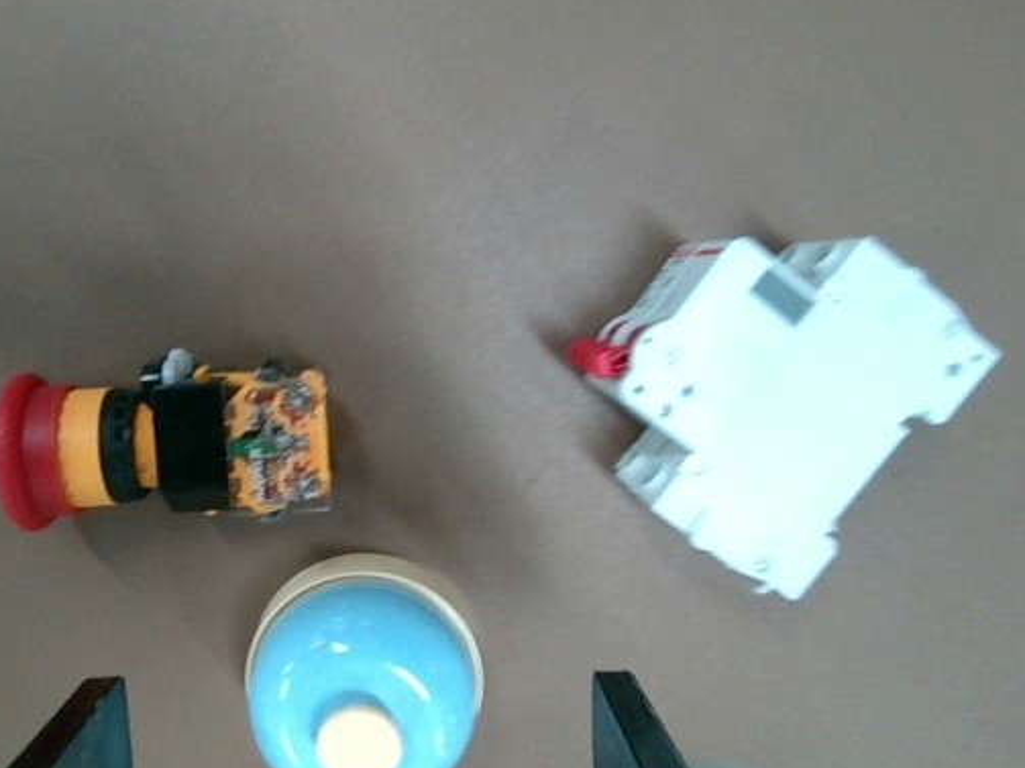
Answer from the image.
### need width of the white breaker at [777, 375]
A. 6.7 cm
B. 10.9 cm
A

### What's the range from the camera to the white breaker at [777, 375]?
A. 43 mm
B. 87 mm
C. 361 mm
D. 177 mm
D

